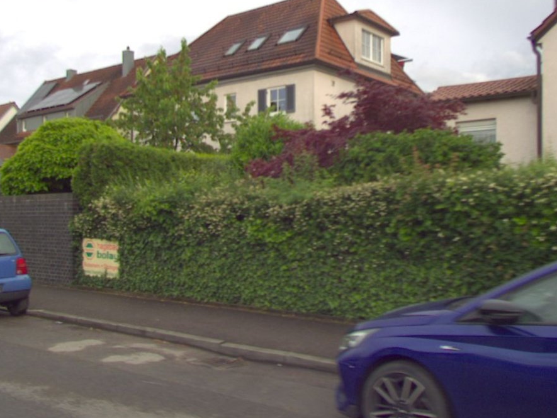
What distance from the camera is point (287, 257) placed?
9337 mm

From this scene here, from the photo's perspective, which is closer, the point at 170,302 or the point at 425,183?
the point at 425,183

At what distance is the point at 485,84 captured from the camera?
18088mm

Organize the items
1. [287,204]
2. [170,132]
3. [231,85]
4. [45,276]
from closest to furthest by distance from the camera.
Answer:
1. [287,204]
2. [45,276]
3. [170,132]
4. [231,85]

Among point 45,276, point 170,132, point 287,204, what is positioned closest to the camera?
point 287,204

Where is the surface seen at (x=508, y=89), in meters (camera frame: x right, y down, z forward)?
(5.59, -2.82, 15.69)

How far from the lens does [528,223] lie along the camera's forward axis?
282 inches

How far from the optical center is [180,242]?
10671 millimetres

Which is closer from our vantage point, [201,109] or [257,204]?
[257,204]

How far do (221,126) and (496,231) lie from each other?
16649mm

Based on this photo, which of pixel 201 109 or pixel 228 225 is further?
pixel 201 109

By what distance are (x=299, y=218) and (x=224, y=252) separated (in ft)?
5.14

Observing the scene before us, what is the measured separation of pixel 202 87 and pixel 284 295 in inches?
819

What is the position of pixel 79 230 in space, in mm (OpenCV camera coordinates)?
(-4025, 415, 12441)

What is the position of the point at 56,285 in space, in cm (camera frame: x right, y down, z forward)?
(-470, 157, 1300)

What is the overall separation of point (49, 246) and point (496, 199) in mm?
9457

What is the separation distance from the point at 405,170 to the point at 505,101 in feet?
27.8

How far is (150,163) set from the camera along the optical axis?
13047 mm

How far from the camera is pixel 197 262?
414 inches

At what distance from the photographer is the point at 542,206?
7.11 metres

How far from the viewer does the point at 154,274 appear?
11.1 meters

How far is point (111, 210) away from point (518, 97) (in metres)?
10.2

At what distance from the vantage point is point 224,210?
9.96 meters
